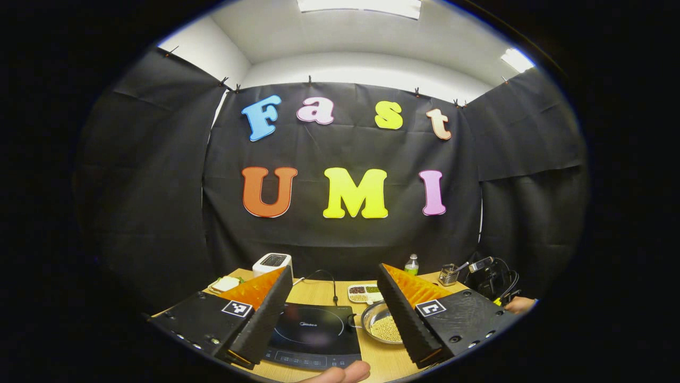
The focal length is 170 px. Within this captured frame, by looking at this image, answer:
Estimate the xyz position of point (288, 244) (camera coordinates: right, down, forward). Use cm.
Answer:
(-26.6, 30.1, 84.2)

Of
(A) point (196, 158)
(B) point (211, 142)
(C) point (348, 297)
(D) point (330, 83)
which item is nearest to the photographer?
(C) point (348, 297)

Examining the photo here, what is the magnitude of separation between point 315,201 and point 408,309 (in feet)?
2.754

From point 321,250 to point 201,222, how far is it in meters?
0.683

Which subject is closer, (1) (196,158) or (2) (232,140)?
(1) (196,158)

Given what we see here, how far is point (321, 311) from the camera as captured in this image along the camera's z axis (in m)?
0.429

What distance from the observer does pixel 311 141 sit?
0.906m

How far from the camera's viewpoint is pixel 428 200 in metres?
0.895

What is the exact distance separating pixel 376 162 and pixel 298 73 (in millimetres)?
1214

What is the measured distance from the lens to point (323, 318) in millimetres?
389

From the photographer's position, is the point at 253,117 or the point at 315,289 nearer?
the point at 315,289

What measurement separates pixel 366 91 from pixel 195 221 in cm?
138.6

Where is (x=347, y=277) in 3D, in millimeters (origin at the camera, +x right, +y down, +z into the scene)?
(51, 506, 815)

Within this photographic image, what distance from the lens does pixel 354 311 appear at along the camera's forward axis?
47.1 centimetres

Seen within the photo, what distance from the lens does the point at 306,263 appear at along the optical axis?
831 mm

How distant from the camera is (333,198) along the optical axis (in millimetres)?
902

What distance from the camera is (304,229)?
0.870 meters
